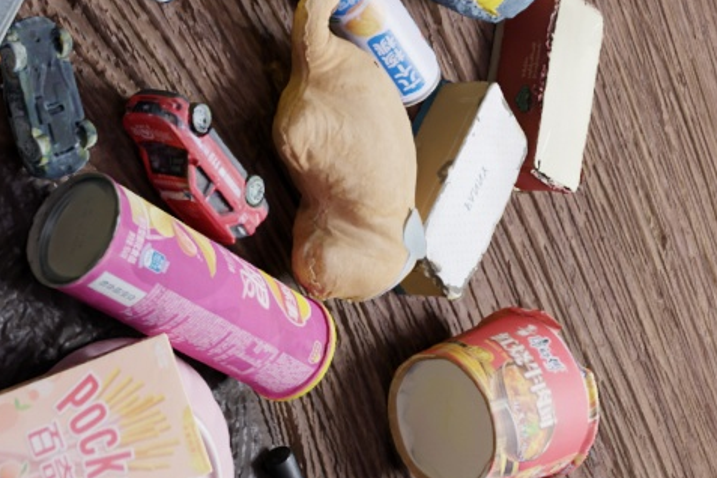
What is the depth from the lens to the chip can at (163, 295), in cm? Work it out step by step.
Opposite edges: (36, 212), (330, 362)
Physical size across the view ~ 19.9 cm
Size in the image = sqrt((330 - 36)**2 + (362 - 212)**2) = 330 px
Focal length ~ 1380 px
Depth = focal length * physical size / size in the image = 1380 * 19.9 / 330 = 83.2 cm
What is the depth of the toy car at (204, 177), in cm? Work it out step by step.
Opposite edges: (140, 91), (249, 236)
Physical size across the view ~ 11.1 cm
Size in the image = sqrt((249 - 140)**2 + (236 - 91)**2) = 181 px
Depth = focal length * physical size / size in the image = 1380 * 11.1 / 181 = 84.6 cm
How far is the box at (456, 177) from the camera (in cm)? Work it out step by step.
Opposite edges: (473, 82), (456, 298)
Physical size across the view ~ 17.0 cm
Size in the image = sqrt((473 - 456)**2 + (298 - 82)**2) = 217 px
Depth = focal length * physical size / size in the image = 1380 * 17.0 / 217 = 108.1 cm
